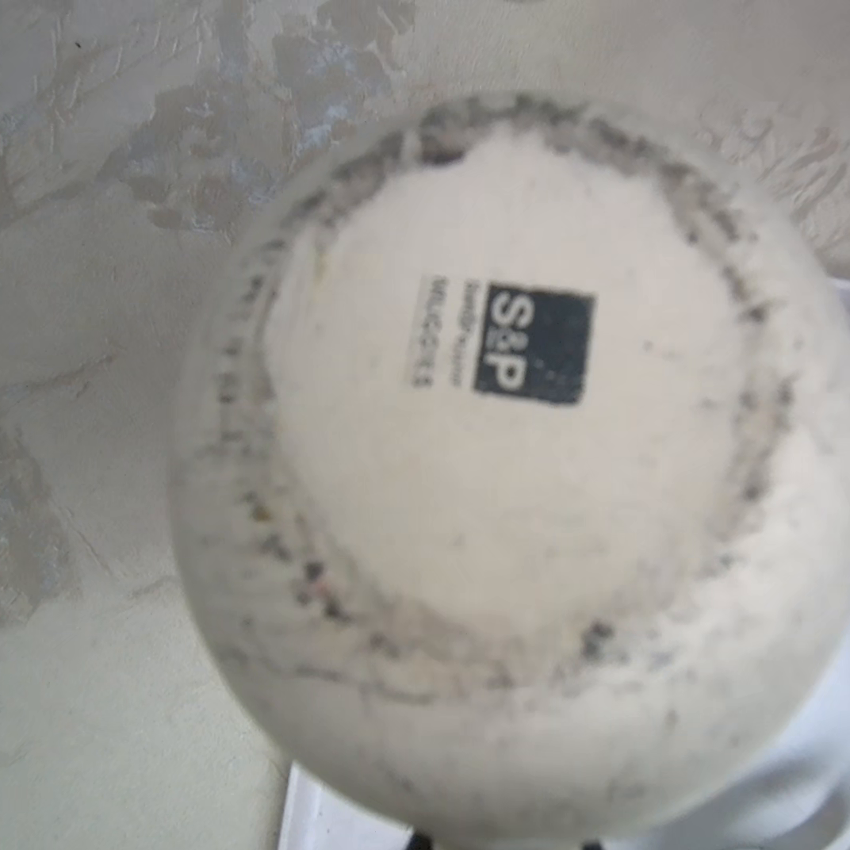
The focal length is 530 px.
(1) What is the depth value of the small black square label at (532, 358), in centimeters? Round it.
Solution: Around 6 centimeters
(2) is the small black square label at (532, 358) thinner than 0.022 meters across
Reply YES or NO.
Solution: YES
